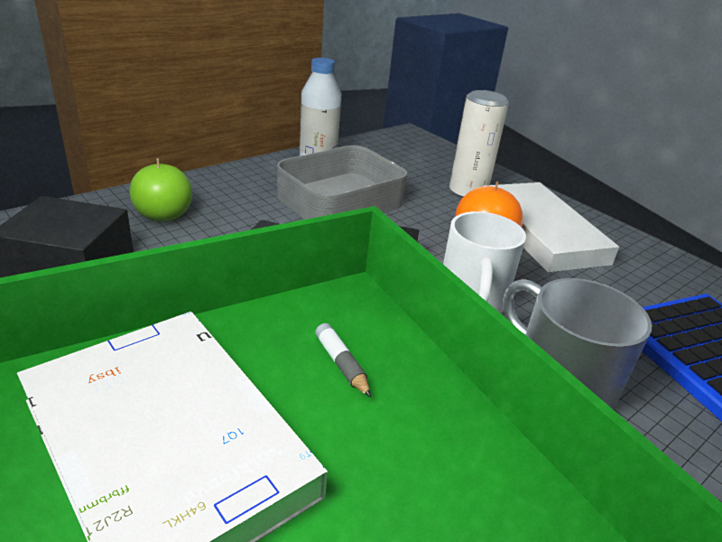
Question: Depth of the mug at (588,320) from the viewer?
Answer: 0.513 metres.

Question: Tell me the distance from the viewpoint to the surface at (38,432).
Answer: 0.409 metres.

Question: How far do you reckon the tray at (338,179) is from the surface at (592,472)?
Answer: 0.516 metres.

